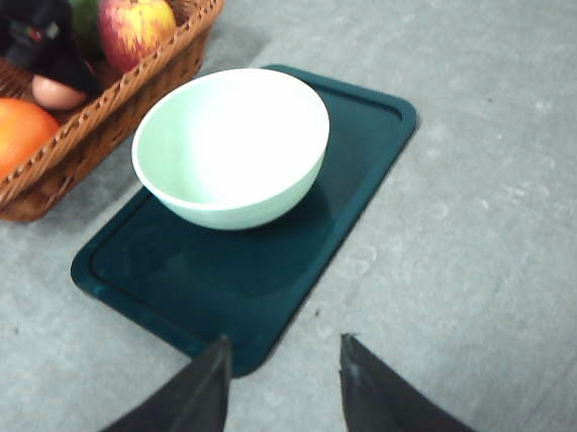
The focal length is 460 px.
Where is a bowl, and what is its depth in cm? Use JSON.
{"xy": [228, 148], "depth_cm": 36.2}
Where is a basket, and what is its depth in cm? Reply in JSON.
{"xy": [91, 130], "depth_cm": 33.6}
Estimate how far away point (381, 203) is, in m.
0.338
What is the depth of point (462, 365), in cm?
26.6
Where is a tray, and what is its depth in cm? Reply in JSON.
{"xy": [192, 283], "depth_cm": 31.4}
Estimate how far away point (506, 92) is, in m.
0.387
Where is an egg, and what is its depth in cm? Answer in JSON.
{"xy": [56, 96], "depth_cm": 39.2}
